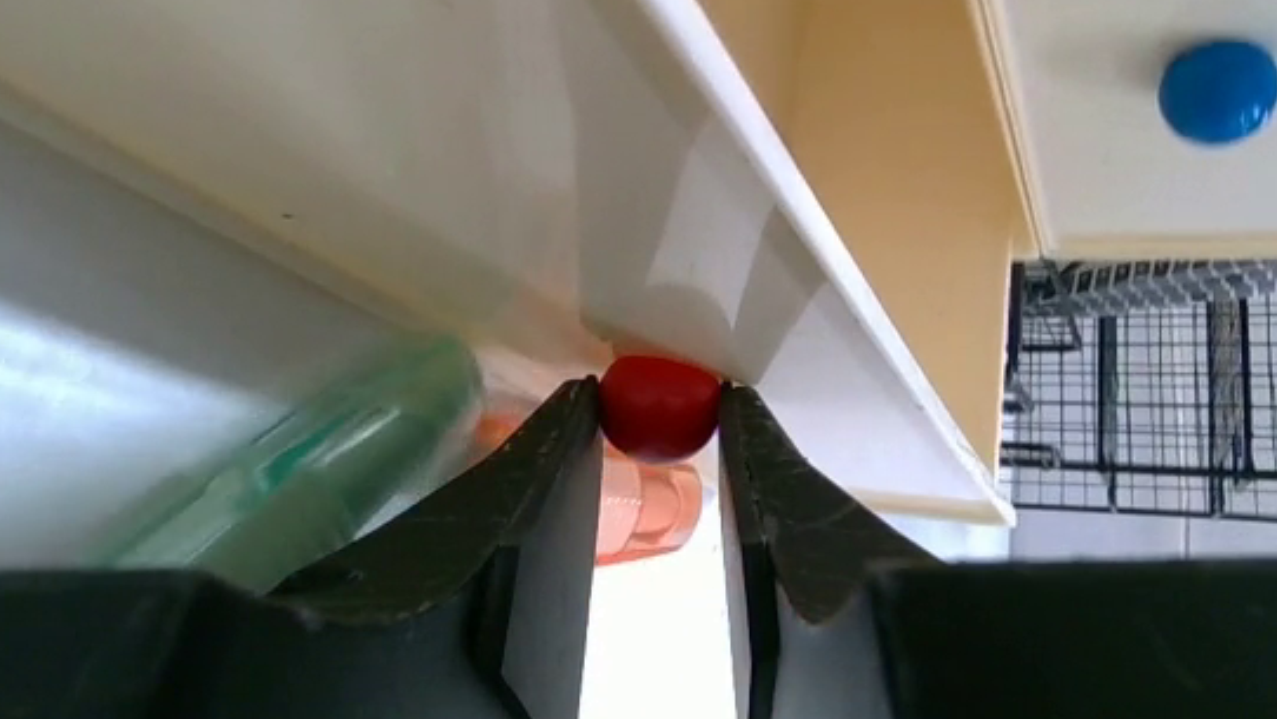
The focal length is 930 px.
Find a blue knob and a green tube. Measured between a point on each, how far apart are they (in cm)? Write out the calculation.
Blue knob: at (1219, 86), depth ≈ 16.1 cm
Green tube: at (392, 427), depth ≈ 13.0 cm
Offset in the image plane ≈ 14.6 cm
Depth offset = 16.1 − 13.0 = 3.1 cm
Total distance = √(offset in the image plane² + depth offset²) = √(14.6² + 3.1²) = 14.9 cm
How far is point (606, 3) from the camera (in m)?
0.070
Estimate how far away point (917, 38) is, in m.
0.270
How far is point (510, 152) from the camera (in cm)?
9.1
